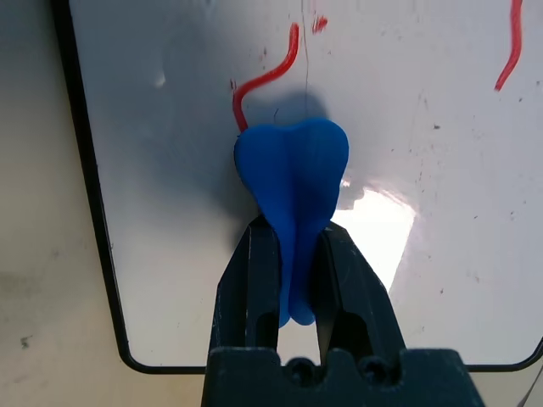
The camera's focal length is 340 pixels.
Does pixel [273, 262] lie farther from the camera than pixel [117, 310]?
1. No 2. Yes
1.
Estimate, in the real 3D scene, the distance from pixel [117, 310] to the short red squiggle @ [265, 79].
1. 7 cm 2. 12 cm 3. 4 cm 4. 2 cm
2.
Give me the depth of the short red squiggle @ [265, 79].
1. 11 cm 2. 6 cm
1.
So how far away from us is pixel [301, 292] in this picture?
1. 19 cm 2. 11 cm 3. 33 cm
2.
Estimate the distance between the camera and pixel [70, 164].
1. 25 cm 2. 12 cm
2.
What's the distance to pixel [206, 203] from the camera position?
1. 7 cm 2. 13 cm 3. 4 cm
2.
What is the distance between the camera and pixel [357, 265]?
1. 5 cm 2. 9 cm 3. 3 cm
2.
